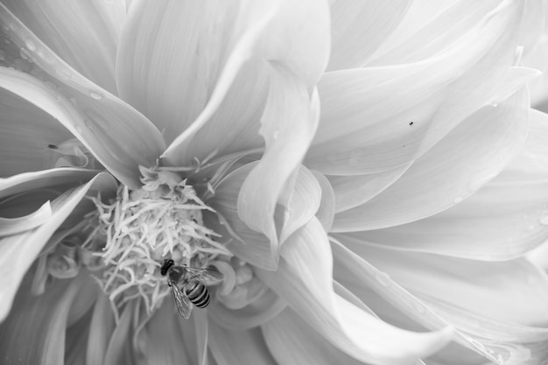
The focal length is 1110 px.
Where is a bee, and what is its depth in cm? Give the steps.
Location: (189, 285)
Endpoints: (164, 263), (208, 302)
Span in pixels = sqrt((208 - 164)^2 + (302 - 263)^2) = 59 px
Actual span ≈ 1.2 cm
Distance from the camera = focal length * actual span / span in pixels = 1110 * 1.2 / 59 = 22.6 cm
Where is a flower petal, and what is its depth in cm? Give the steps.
Location: (448, 168)
Endpoints: (338, 231), (527, 114)
Span in pixels = sqrt((527 - 338)^2 + (231 - 114)^2) = 222 px
Actual span ≈ 4.6 cm
Distance from the camera = focal length * actual span / span in pixels = 1110 * 4.6 / 222 = 23.0 cm
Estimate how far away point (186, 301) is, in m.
0.23
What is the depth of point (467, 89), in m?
0.22
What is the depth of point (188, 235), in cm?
22.8
